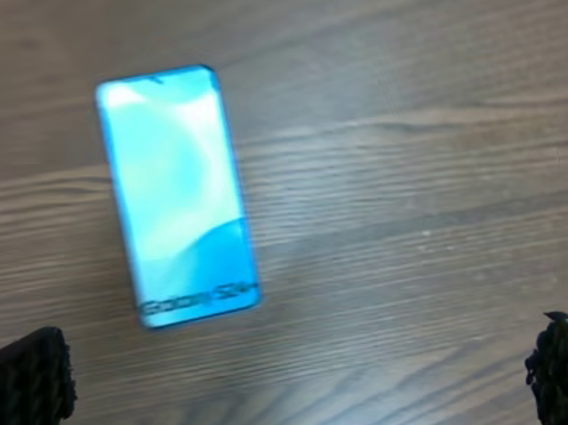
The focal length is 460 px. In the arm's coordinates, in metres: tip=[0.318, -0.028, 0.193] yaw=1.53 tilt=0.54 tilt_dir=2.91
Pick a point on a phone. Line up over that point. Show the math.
Phone: at (174, 168)
Where the gripper would land: (253, 266)
Offset right in the image ≈ -0.051 m
Offset up in the image ≈ 0.061 m
Image right, in the arm's axes = (cos(yaw), sin(yaw)) = (cos(1.53), sin(1.53)) = (0.041, 0.999)
Image up, in the arm's axes = (-sin(yaw), cos(yaw)) = (-0.999, 0.041)
Move = offset right × image right + offset up × image up = -0.051 × (0.041, 0.999) + 0.061 × (-0.999, 0.041) = (-0.063, -0.048) m
Target = tip + move = (0.318, -0.028) + (-0.063, -0.048) = (0.255, -0.076) m
Length of the move = √((-0.063)² + (-0.048)²) = 0.079 m
Lined up already (within 0.02 m)? 0.079 ≥ 0.02, so no
